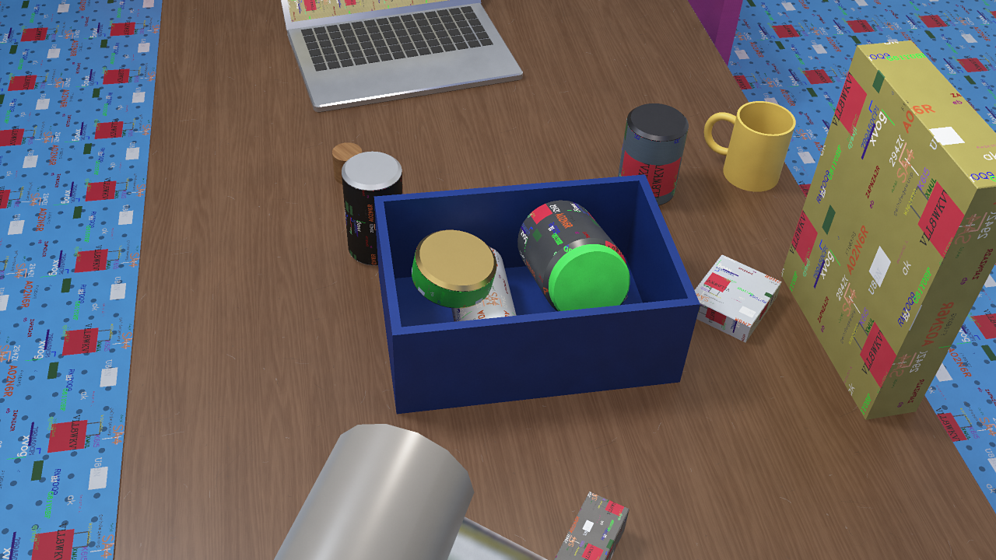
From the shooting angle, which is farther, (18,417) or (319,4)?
(18,417)

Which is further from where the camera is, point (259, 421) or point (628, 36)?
point (628, 36)

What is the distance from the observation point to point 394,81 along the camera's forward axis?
4.688 feet

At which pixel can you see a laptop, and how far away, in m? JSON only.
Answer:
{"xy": [394, 49], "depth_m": 1.484}

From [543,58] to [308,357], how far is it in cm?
64.4

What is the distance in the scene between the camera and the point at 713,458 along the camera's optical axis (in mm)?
1013

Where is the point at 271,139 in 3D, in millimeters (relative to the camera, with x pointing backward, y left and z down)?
(-1345, 299, -185)

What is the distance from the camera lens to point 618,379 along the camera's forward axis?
1059 mm

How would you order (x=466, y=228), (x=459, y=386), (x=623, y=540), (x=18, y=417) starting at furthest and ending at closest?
1. (x=18, y=417)
2. (x=466, y=228)
3. (x=459, y=386)
4. (x=623, y=540)

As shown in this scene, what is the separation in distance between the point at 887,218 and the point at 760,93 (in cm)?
202.6

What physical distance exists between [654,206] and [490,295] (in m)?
0.20

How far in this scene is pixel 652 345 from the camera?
1.03 metres

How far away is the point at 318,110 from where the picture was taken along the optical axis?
138.7 centimetres

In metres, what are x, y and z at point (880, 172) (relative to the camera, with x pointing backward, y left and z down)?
(-0.969, -0.363, -0.102)

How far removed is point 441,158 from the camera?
1.33 m

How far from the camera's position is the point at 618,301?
1.03 meters

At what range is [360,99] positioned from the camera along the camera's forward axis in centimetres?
139.7

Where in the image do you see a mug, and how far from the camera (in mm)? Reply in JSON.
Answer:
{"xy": [753, 148], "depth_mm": 1264}

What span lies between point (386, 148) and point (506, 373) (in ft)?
1.46
